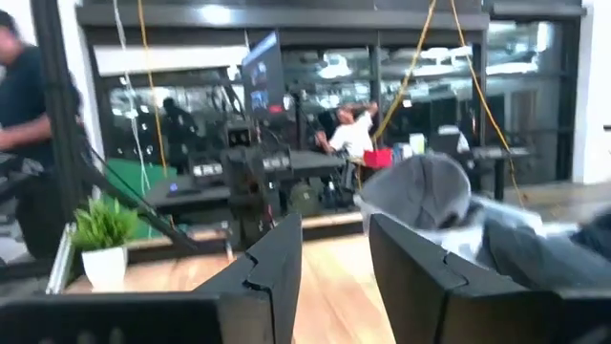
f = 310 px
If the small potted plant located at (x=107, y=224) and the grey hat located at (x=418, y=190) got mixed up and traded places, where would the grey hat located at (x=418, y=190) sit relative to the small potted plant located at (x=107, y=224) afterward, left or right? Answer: left
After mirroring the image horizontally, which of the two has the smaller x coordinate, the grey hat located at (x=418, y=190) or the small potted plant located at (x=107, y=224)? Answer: the grey hat
